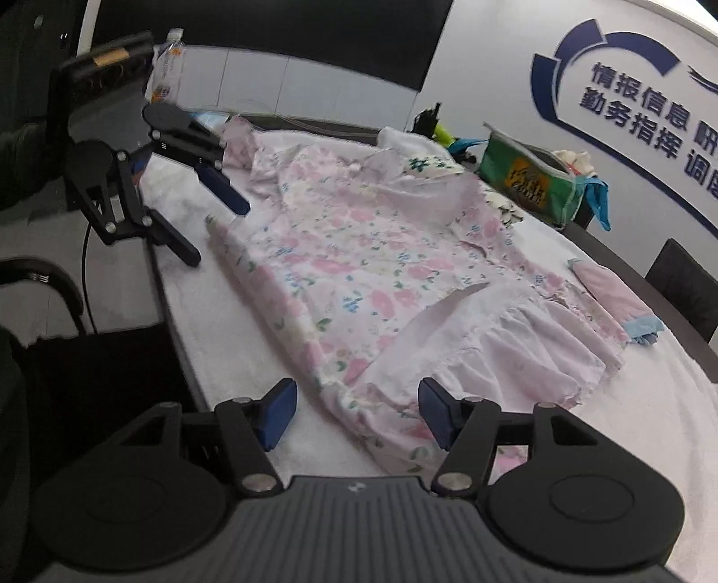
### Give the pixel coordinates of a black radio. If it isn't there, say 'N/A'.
N/A

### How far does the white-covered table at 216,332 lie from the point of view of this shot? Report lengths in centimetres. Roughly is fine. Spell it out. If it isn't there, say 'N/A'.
eighteen centimetres

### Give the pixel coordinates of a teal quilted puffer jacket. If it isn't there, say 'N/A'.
N/A

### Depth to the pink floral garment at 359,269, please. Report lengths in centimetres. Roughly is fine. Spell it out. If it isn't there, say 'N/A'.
twenty-six centimetres

